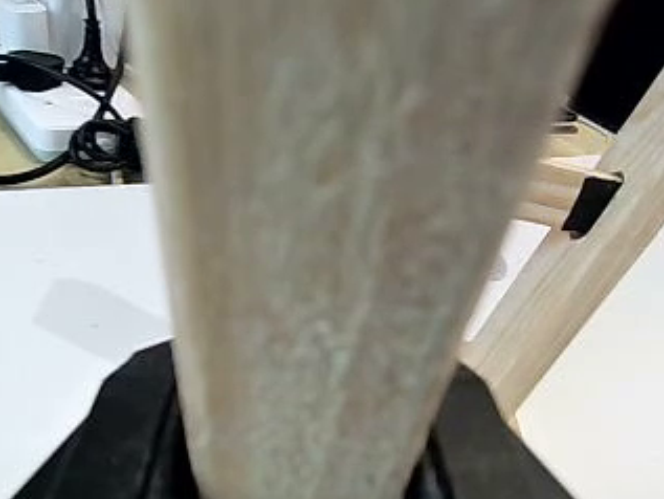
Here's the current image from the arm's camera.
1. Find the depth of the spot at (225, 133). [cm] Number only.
4.4
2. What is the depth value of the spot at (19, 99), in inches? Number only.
17.3
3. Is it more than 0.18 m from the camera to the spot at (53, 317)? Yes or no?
yes
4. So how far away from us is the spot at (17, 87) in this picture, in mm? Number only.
454
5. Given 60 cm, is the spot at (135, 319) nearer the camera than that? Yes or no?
yes
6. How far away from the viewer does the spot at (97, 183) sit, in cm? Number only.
43.1
